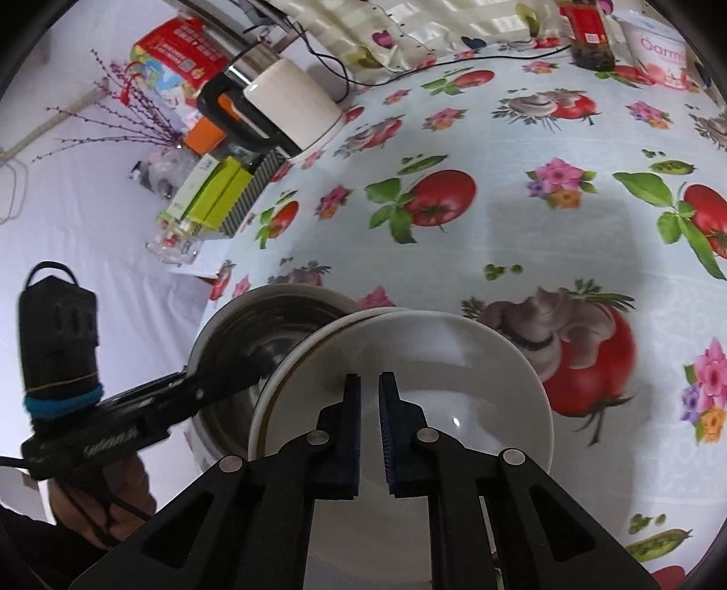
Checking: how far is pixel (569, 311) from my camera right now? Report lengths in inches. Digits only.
5.0
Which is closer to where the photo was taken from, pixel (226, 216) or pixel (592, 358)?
pixel (592, 358)
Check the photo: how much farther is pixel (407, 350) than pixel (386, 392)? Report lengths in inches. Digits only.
0.8
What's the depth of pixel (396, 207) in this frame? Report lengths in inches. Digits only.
9.7
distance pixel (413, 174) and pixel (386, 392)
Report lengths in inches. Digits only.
8.8
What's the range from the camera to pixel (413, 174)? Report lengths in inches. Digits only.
9.8
